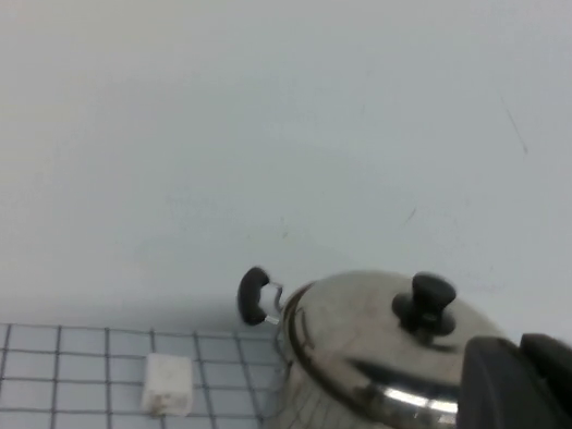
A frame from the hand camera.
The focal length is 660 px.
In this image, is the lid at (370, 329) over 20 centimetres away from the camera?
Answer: yes
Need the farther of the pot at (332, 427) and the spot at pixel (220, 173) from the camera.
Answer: the spot at pixel (220, 173)
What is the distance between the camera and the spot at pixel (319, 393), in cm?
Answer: 51.2 centimetres
